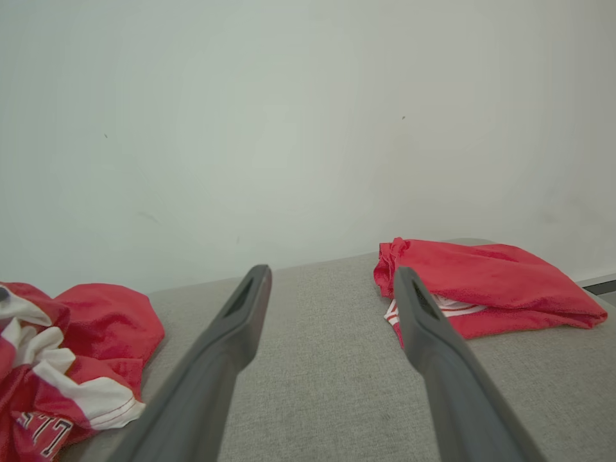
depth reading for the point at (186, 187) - 65.5cm
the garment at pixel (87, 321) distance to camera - 29.7cm
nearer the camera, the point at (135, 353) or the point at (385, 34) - the point at (135, 353)
